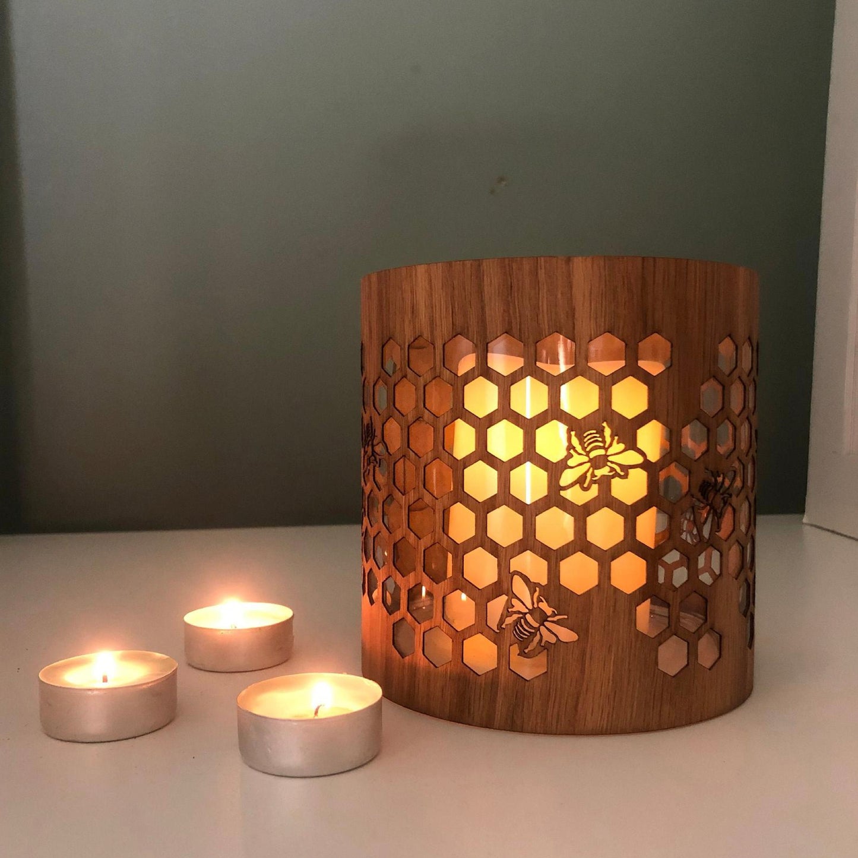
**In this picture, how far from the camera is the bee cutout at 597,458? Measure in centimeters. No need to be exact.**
Around 40 centimeters

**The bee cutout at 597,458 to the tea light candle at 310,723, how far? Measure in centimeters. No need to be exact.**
Around 11 centimeters

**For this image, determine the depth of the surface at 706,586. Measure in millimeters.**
Around 415 millimeters

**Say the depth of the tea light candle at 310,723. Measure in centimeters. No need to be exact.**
Around 37 centimeters

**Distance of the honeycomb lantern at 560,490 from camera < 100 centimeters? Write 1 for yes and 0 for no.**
1

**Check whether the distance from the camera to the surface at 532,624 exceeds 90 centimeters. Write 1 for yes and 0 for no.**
0

